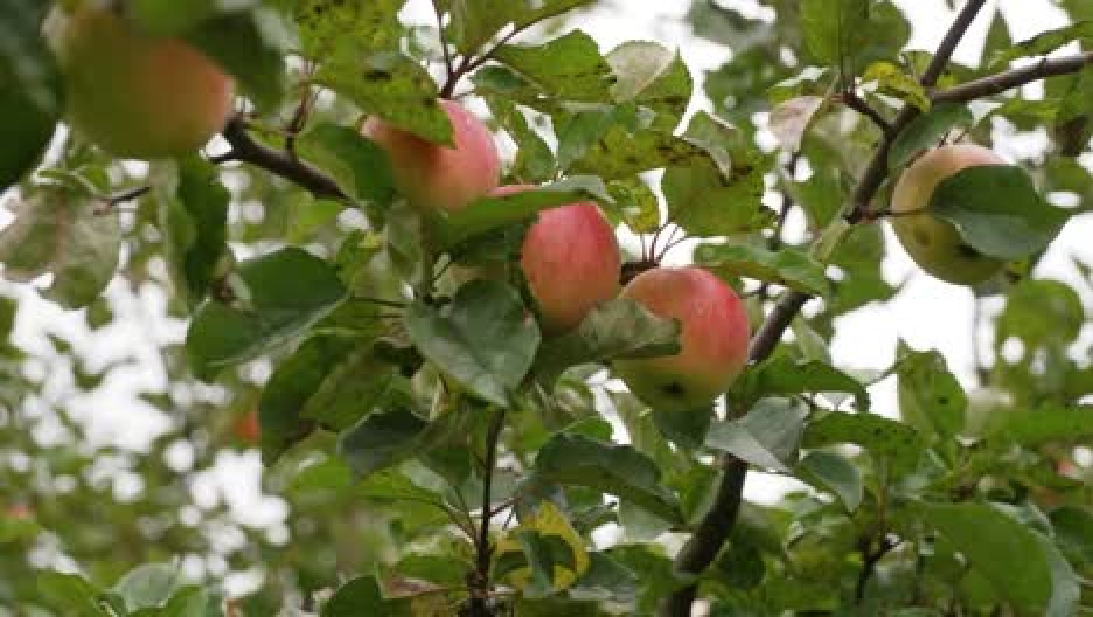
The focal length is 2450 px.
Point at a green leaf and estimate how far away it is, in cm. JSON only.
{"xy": [512, 209], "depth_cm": 106.3}
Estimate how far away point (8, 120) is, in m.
0.937
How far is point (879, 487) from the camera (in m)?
1.465
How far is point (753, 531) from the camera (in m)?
1.451
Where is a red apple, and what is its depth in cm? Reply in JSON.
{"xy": [697, 340], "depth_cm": 118.3}
